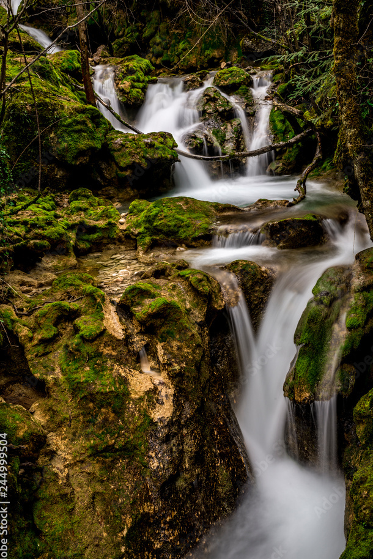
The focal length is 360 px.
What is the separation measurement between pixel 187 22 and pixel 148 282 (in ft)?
56.6

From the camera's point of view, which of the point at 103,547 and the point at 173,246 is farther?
the point at 173,246

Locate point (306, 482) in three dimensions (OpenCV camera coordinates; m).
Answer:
(1.34, 2.26, 3.96)

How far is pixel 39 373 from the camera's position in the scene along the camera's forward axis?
11.3 feet

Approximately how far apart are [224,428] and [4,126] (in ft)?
21.9

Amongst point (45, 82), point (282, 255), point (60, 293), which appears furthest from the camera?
point (45, 82)

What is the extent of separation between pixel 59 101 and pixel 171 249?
14.3 feet

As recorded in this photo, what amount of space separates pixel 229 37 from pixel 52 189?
1309 cm

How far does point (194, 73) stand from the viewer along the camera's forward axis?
48.5ft

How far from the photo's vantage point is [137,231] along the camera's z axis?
6806mm

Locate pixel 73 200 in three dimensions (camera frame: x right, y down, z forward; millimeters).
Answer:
(-2340, -1625, 7385)

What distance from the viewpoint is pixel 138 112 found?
13.2 metres

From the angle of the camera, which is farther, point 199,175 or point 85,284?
point 199,175

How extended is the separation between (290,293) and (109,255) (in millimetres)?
3246

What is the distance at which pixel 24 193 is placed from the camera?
22.5ft

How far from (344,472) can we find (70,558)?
279 cm

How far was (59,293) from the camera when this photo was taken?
4304mm

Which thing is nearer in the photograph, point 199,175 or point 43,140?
point 43,140

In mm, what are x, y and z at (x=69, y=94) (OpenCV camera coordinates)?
(-2874, -4549, 8755)

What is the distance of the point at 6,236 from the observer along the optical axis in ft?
13.8

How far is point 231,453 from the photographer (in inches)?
151

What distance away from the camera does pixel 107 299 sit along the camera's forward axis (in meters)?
4.34

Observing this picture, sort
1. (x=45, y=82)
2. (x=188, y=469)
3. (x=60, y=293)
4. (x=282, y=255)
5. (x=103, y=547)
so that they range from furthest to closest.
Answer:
(x=45, y=82) > (x=282, y=255) > (x=60, y=293) > (x=188, y=469) > (x=103, y=547)
